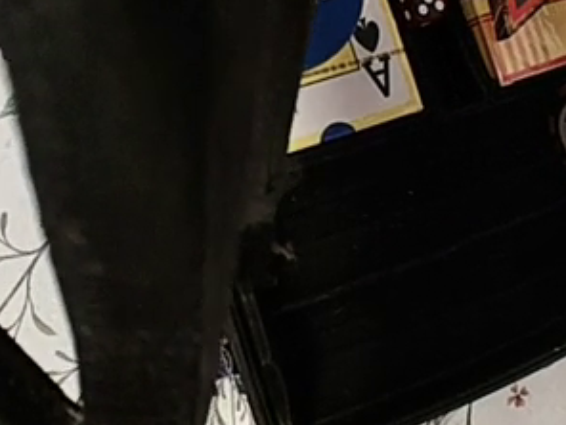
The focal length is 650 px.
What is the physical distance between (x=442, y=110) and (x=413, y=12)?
36mm

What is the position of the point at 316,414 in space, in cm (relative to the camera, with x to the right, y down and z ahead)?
(1.2, 7.0, 21.9)

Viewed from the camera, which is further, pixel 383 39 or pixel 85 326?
pixel 383 39

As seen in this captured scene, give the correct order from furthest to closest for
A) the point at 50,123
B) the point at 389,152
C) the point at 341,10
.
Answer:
the point at 389,152 → the point at 341,10 → the point at 50,123

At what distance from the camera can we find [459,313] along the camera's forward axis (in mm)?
235

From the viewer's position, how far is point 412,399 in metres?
0.221

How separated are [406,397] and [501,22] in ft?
0.447

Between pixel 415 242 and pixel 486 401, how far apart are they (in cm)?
8.5

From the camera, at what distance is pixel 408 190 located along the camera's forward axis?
22.8 cm

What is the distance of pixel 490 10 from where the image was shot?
0.719 ft

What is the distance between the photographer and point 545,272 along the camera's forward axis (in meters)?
0.240

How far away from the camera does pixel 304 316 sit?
0.717 ft

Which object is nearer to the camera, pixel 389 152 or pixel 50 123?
pixel 50 123

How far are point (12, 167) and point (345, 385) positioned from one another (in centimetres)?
14.1

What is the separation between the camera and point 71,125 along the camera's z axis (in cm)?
2.9

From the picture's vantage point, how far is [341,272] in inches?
8.60

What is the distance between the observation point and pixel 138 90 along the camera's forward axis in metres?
0.028

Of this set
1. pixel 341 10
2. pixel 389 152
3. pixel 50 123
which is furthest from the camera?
pixel 389 152

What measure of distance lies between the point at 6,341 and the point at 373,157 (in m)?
0.173

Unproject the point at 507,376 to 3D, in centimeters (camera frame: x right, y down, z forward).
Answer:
(8.1, 6.0, 22.3)

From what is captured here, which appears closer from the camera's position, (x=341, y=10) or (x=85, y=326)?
(x=85, y=326)

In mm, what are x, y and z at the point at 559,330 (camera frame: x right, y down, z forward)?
(105, 46, 231)
